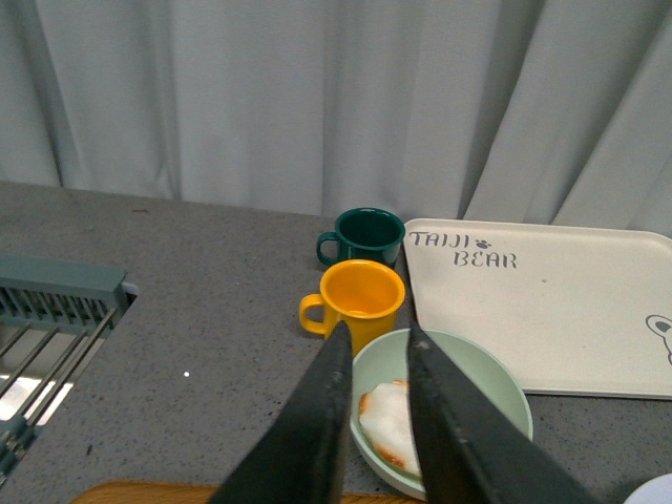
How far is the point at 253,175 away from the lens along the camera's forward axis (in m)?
0.579

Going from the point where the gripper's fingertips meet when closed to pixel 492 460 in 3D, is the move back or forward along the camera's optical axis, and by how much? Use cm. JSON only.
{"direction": "back", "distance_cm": 4.1}

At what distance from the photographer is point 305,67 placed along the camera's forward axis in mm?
482

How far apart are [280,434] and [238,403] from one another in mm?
313

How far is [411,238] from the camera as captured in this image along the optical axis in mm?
564

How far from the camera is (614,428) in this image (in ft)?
1.171

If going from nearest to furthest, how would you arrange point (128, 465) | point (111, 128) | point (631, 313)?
1. point (128, 465)
2. point (631, 313)
3. point (111, 128)

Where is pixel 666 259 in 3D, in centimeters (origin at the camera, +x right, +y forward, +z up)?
(44.0, 55.2, -0.2)

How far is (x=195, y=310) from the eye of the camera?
442 mm

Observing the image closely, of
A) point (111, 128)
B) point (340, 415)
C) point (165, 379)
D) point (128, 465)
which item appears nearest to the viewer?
point (340, 415)

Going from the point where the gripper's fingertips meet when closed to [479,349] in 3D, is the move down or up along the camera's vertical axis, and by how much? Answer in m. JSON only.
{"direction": "down", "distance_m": 0.055}

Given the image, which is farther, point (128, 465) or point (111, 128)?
point (111, 128)

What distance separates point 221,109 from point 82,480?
41.6cm

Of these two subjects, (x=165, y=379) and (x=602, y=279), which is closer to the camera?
(x=165, y=379)

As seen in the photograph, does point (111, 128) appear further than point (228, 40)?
Yes

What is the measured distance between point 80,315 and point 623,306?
62.7cm

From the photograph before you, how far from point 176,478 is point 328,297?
0.581 ft

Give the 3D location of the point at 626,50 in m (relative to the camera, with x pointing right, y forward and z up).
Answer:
(0.316, 0.450, 0.225)

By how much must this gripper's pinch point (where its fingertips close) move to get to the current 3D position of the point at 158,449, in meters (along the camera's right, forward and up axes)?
(-0.146, 0.217, -0.129)

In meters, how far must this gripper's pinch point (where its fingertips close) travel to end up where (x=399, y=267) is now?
0.420

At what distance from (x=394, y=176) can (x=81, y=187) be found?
0.474m

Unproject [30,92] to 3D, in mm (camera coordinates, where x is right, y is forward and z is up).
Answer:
(-404, 551, 219)

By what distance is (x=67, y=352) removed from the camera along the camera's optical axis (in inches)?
18.02

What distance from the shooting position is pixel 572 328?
1.472ft

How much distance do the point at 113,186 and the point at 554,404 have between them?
0.627m

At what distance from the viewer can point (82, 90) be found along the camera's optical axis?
1.705ft

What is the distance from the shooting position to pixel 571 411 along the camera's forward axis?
0.370 metres
